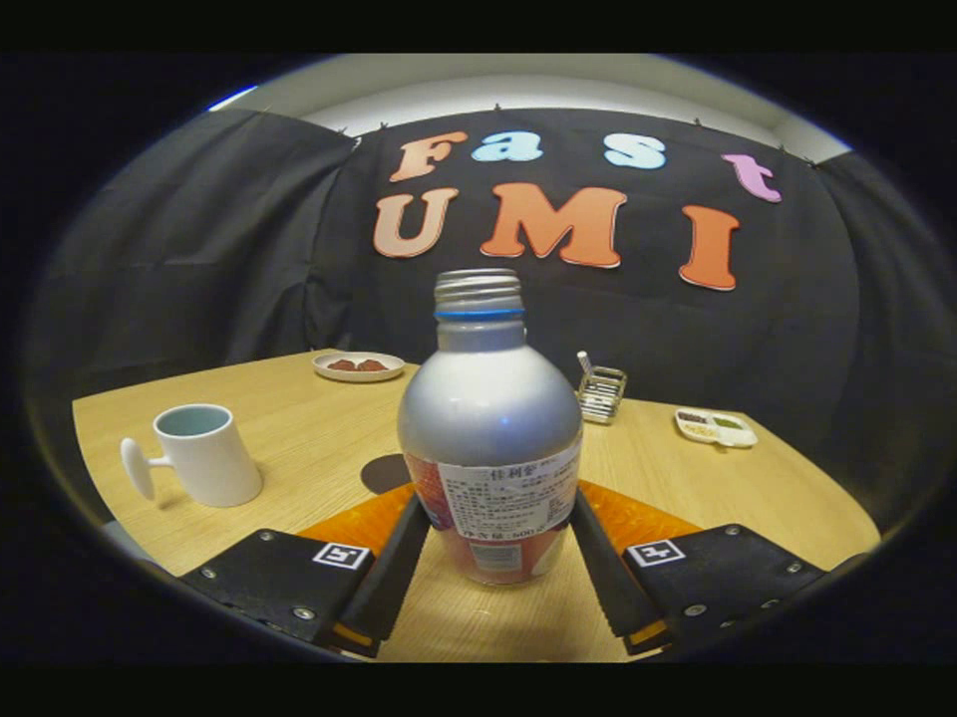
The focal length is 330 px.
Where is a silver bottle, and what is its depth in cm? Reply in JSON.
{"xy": [490, 418], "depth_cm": 9.2}
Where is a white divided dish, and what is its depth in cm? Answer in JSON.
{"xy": [716, 427], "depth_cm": 49.1}
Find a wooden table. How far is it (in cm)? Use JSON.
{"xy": [311, 438], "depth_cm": 36.9}
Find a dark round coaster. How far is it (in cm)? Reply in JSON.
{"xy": [384, 472], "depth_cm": 32.7}
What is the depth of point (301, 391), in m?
0.54
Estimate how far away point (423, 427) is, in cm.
9.8
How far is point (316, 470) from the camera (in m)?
0.30
